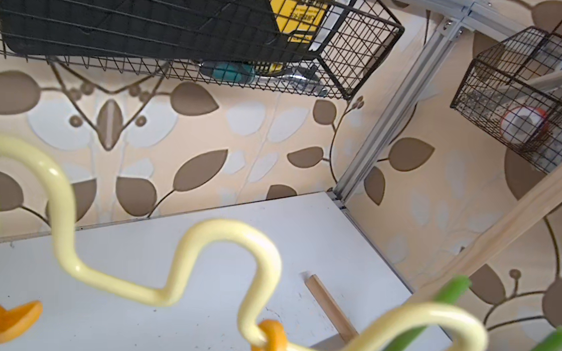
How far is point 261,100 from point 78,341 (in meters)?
0.441

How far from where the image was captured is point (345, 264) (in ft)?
2.290

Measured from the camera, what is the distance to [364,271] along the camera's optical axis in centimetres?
70.4

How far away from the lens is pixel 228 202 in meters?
0.701

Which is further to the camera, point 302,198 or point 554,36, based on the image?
point 302,198

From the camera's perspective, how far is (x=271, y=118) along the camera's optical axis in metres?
0.627

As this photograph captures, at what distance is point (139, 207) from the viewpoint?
56.6 cm

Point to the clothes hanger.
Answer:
(228,229)

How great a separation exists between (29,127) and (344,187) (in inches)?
27.78

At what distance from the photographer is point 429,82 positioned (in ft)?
2.558

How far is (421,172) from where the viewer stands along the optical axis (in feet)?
2.615

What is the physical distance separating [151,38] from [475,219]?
684 millimetres

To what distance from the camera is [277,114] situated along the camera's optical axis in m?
0.629

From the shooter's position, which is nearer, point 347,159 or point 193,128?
point 193,128

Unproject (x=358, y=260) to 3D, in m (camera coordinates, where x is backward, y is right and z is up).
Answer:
(-0.721, 0.155, -0.168)

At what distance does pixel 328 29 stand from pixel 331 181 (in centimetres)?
48.7

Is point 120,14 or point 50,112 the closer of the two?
point 120,14

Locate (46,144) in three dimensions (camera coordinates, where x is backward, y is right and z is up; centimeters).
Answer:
(-40.8, -31.3, 4.1)
